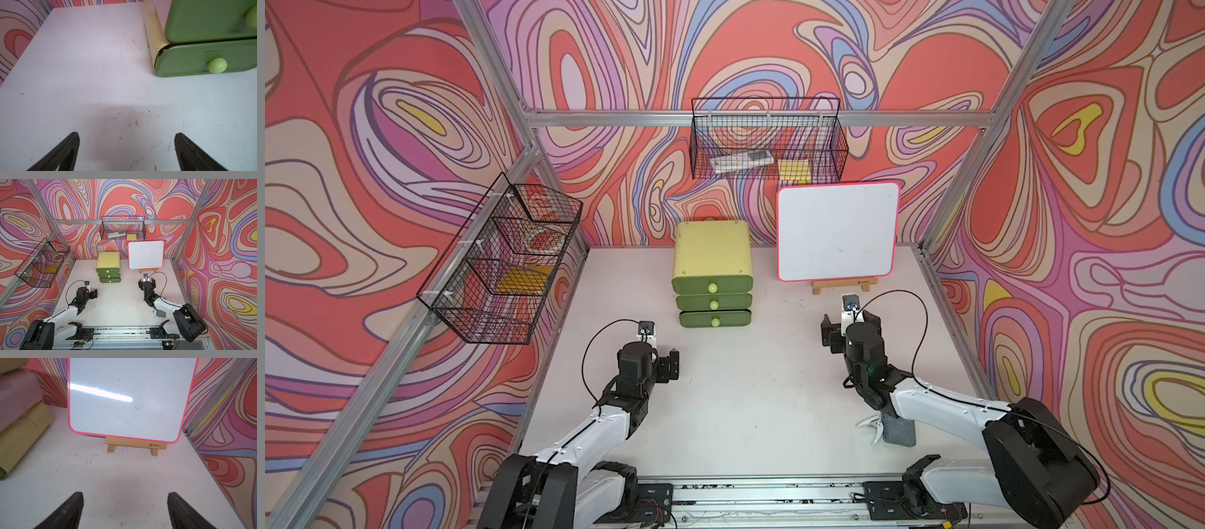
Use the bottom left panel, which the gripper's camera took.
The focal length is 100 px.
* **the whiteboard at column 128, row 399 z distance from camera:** 0.271 m
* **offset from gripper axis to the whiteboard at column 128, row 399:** left 0.002 m, then up 0.070 m
